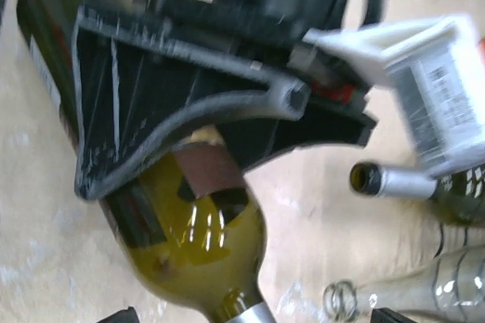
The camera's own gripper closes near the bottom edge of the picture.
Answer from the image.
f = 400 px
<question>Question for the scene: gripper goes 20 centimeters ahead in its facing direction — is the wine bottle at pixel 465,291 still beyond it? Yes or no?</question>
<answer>no</answer>
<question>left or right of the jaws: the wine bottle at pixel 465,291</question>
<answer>Relative to the end effector, the wine bottle at pixel 465,291 falls on the right.</answer>
